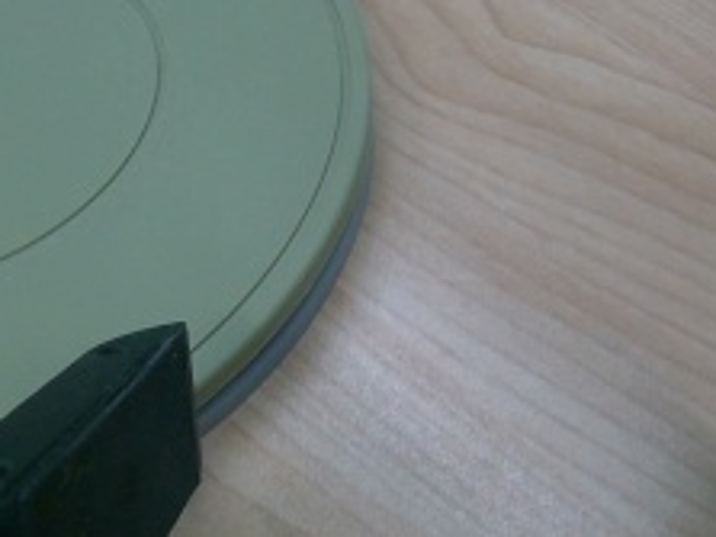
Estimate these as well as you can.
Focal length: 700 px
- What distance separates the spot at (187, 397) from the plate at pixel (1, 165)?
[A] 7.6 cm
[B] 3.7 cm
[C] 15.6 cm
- [A] 7.6 cm
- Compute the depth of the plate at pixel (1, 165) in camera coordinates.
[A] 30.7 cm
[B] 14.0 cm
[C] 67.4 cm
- [B] 14.0 cm
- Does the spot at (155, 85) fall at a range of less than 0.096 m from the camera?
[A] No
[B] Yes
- [A] No
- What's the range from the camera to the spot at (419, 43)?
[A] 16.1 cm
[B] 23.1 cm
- [A] 16.1 cm
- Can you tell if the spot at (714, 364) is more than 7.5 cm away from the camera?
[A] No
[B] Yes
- [B] Yes
